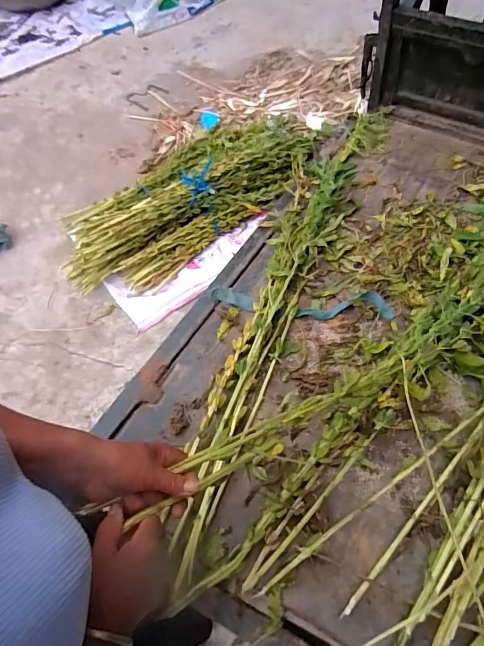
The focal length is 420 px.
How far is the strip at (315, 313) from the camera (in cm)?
91.3
